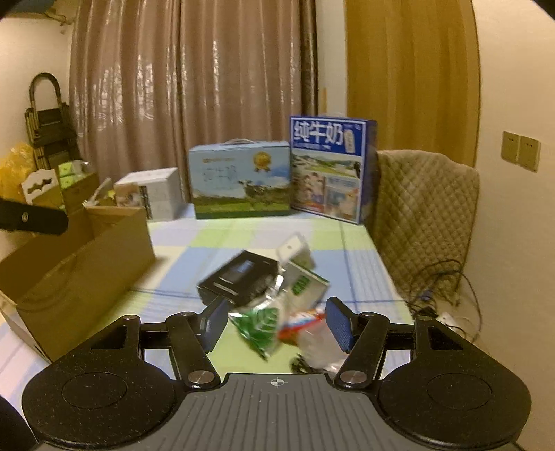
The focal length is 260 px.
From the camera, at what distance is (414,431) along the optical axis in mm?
35

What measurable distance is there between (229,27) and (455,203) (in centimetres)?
158.3

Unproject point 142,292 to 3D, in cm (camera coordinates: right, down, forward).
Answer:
(-25.7, 10.1, 44.7)

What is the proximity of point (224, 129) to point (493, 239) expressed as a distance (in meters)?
1.53

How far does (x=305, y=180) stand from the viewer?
722 mm

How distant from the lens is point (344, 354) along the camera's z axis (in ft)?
0.98

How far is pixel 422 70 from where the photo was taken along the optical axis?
1.933ft

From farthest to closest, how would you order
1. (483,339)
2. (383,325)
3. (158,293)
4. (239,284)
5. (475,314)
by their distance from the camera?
(475,314)
(483,339)
(158,293)
(239,284)
(383,325)

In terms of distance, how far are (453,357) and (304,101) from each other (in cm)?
157.1

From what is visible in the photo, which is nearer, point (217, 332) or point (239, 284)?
point (217, 332)

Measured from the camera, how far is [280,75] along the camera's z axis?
4.366 ft

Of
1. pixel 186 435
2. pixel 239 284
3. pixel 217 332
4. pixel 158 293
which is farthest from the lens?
pixel 158 293

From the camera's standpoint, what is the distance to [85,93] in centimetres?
136.0

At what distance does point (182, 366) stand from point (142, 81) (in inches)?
74.85

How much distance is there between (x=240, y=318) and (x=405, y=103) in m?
0.76

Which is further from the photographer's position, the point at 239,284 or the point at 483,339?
the point at 483,339

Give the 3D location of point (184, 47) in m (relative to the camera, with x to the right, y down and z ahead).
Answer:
(-0.574, -1.198, 1.213)

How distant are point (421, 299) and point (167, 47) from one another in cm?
196.2

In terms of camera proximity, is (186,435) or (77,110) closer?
(186,435)

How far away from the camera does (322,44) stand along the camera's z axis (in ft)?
3.27

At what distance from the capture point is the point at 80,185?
1111mm

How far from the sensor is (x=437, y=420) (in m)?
0.04

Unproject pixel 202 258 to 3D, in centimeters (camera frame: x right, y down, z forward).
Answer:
(-16.3, 4.1, 55.5)
